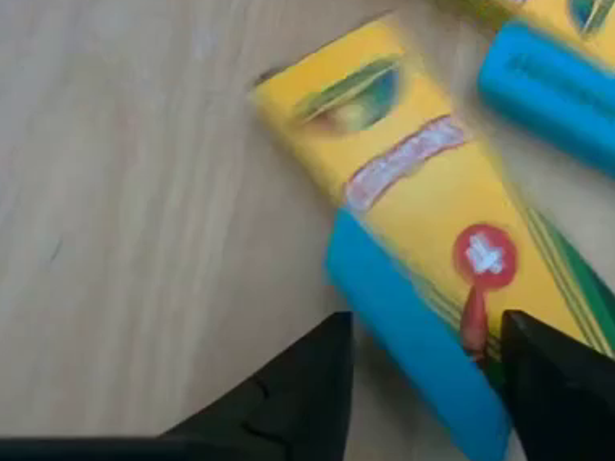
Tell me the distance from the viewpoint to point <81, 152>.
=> Close to 109 mm.
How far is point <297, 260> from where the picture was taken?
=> Close to 102 mm.
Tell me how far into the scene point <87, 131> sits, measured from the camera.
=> Somewhere near 110 mm.
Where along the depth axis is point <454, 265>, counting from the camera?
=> Depth: 95 mm.
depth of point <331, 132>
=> 105 mm from the camera.
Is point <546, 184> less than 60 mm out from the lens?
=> No.
